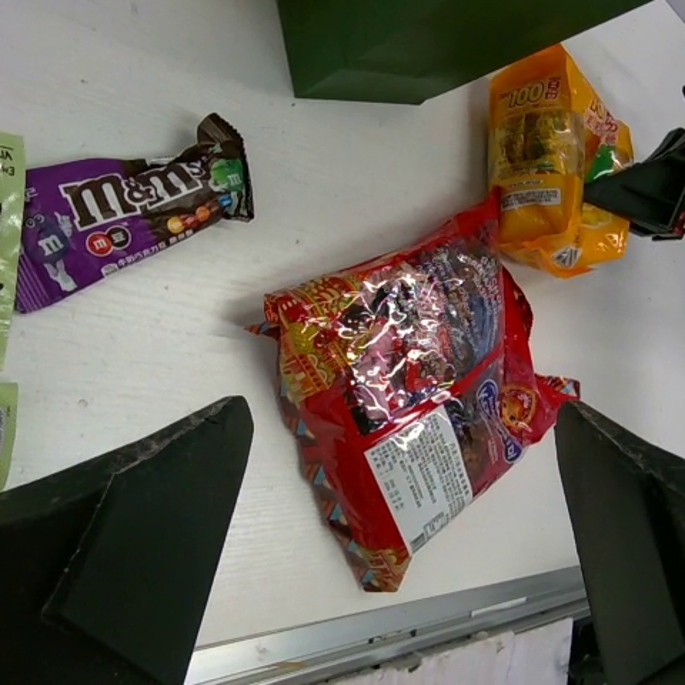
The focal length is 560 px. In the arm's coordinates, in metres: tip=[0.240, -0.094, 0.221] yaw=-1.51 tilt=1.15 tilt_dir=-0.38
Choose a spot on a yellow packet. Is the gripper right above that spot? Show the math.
Yellow packet: pixel (555, 139)
Spot straight below the gripper: (148, 402)
Gap right in the image ~ 0.261 m
Gap up in the image ~ 0.203 m
Image right, in the arm's axes = (cos(yaw), sin(yaw)) = (cos(-1.51), sin(-1.51)) = (0.061, -0.998)
Image up, in the arm's axes = (-sin(yaw), cos(yaw)) = (0.998, 0.061)
Move = gap right * image right + gap up * image up = 0.261 * (0.061, -0.998) + 0.203 * (0.998, 0.061) = (0.219, -0.248) m
Goal = tip + move = (0.240, -0.094) + (0.219, -0.248) = (0.459, -0.342) m
Distance to move = sqrt(0.219**2 + (-0.248)**2) = 0.331 m
Lined up (within 0.02 m)? 0.331 >= 0.02, so no
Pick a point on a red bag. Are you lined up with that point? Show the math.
Red bag: pixel (413, 396)
Spot straight below the gripper: (148, 402)
Gap right in the image ~ 0.137 m
Gap up in the image ~ 0.005 m
Image right, in the arm's axes = (cos(yaw), sin(yaw)) = (cos(-1.51), sin(-1.51)) = (0.061, -0.998)
Image up, in the arm's axes = (-sin(yaw), cos(yaw)) = (0.998, 0.061)
Move = gap right * image right + gap up * image up = 0.137 * (0.061, -0.998) + 0.005 * (0.998, 0.061) = (0.013, -0.136) m
Goal = tip + move = (0.240, -0.094) + (0.013, -0.136) = (0.253, -0.230) m
Distance to move = sqrt(0.013**2 + (-0.136)**2) = 0.137 m
Lined up (within 0.02 m)? 0.137 >= 0.02, so no
